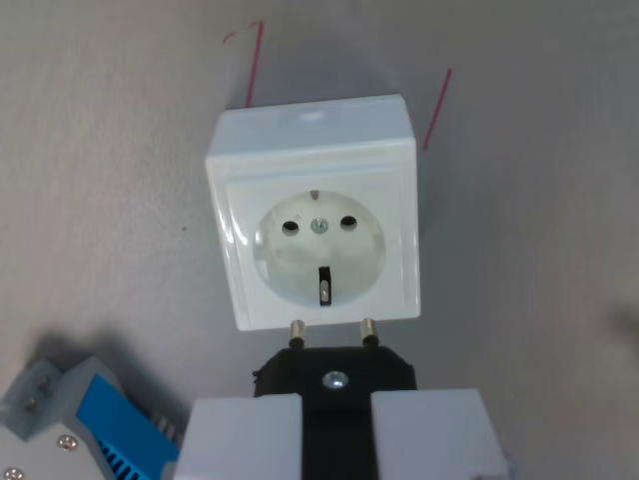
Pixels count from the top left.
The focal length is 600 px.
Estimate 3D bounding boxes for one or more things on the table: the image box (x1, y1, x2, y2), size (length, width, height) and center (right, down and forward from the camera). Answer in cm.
white power socket: [206, 95, 420, 330]; [6.0, 5.9, 5.2]; [0.0, -1.2, 20.3] cm

